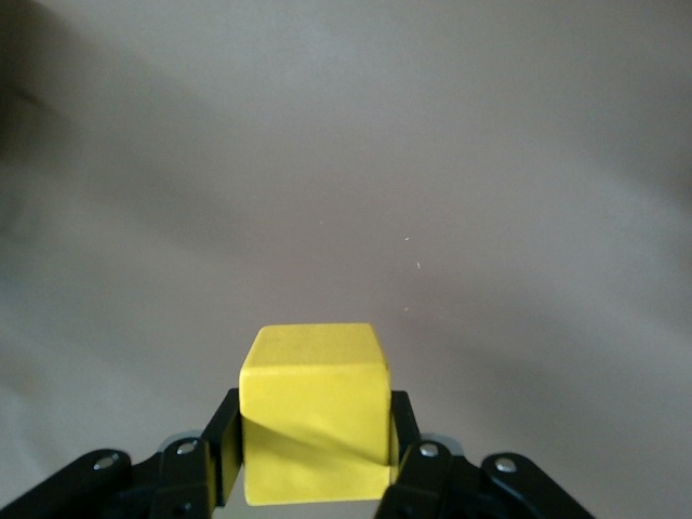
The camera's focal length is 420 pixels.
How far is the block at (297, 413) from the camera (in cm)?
14.0
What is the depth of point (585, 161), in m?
0.381
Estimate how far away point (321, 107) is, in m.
0.409
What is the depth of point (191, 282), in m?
0.481
